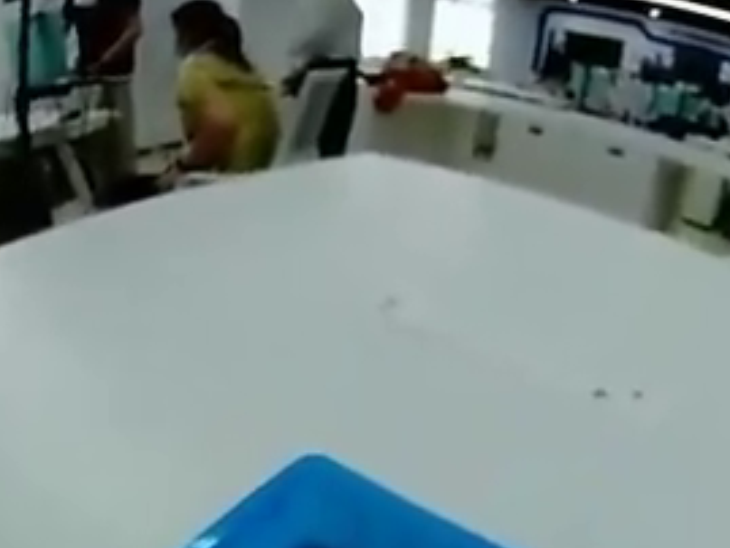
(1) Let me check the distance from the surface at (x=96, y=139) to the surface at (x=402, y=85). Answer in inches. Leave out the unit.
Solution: 62.7
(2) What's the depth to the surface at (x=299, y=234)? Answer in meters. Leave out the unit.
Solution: 0.673
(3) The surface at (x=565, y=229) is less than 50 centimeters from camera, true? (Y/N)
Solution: N.
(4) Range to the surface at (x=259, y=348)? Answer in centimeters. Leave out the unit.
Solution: 42.6
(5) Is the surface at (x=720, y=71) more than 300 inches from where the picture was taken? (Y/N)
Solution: N.
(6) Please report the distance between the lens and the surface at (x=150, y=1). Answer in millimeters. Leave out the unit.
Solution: 3987
